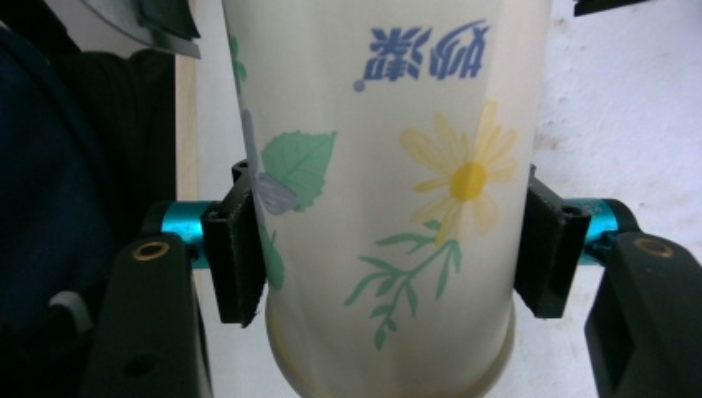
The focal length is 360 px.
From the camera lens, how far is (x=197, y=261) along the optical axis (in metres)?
0.077

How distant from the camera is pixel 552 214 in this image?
7.4cm

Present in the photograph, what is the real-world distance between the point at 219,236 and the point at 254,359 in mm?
108

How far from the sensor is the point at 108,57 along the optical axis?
0.993 feet

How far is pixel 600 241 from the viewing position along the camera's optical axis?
74mm

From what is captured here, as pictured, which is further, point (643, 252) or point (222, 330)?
point (222, 330)

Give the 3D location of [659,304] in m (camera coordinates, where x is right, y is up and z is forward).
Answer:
(0.049, -0.016, 0.056)

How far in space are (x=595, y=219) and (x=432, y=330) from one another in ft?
0.136

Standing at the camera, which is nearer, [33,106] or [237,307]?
[237,307]

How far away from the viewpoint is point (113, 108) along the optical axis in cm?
28.0

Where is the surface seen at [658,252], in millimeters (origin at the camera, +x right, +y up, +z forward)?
(57, -10, 66)

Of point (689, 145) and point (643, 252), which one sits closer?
point (643, 252)

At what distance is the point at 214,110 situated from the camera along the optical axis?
191 mm

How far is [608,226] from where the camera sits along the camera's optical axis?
74mm

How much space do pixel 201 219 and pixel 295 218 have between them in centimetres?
2.3

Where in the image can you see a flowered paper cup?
[381,181]

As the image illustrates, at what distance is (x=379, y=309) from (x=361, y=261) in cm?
1.1

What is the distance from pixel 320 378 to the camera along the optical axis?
3.05 inches
